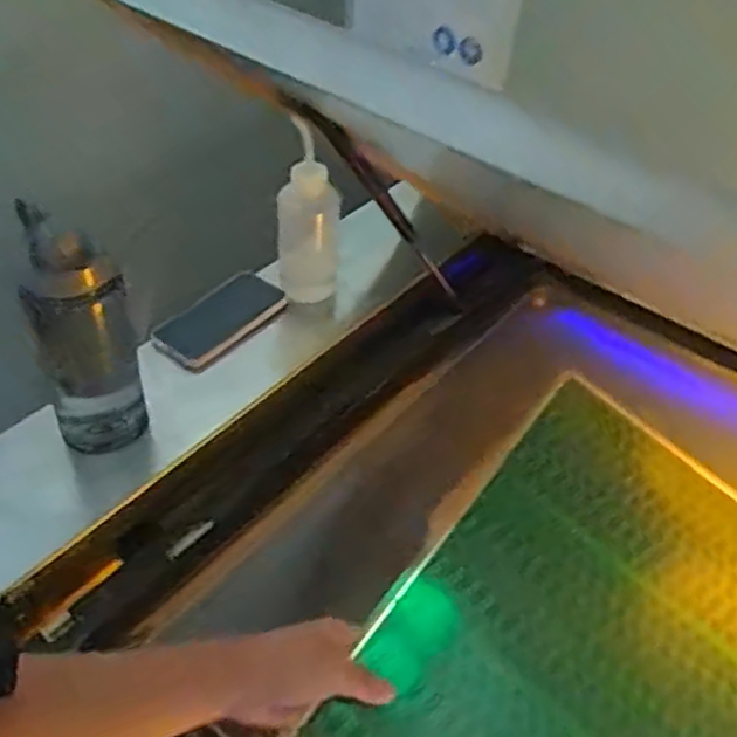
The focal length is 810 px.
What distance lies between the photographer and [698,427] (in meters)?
1.119

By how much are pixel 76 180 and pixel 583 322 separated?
78.3cm

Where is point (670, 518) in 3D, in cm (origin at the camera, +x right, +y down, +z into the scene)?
(28.3, 14.1, 76.3)

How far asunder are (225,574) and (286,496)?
97 millimetres

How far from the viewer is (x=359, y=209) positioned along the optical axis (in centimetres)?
110.3

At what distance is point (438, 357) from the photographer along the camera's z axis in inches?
37.11

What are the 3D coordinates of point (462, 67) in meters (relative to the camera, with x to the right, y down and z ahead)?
(0.100, -0.319, 0.865)

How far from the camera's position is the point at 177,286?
1500 mm

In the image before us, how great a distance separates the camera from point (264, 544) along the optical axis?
2.603 ft

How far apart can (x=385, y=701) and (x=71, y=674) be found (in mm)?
218

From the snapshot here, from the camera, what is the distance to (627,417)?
823mm

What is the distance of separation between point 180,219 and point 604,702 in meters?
1.003

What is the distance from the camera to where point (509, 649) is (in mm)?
646

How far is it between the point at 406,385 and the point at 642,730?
1.405 feet

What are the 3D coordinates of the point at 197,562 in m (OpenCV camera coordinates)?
(-0.162, 0.183, 0.768)

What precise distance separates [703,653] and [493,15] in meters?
0.629

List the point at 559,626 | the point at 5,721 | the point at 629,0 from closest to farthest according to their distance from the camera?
1. the point at 5,721
2. the point at 559,626
3. the point at 629,0

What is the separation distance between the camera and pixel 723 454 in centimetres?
113.7

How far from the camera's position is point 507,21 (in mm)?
814

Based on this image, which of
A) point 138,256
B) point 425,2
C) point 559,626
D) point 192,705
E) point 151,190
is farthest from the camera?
point 138,256

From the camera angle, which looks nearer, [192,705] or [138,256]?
[192,705]

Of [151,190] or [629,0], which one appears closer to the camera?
[629,0]

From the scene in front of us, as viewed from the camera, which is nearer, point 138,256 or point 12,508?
point 12,508
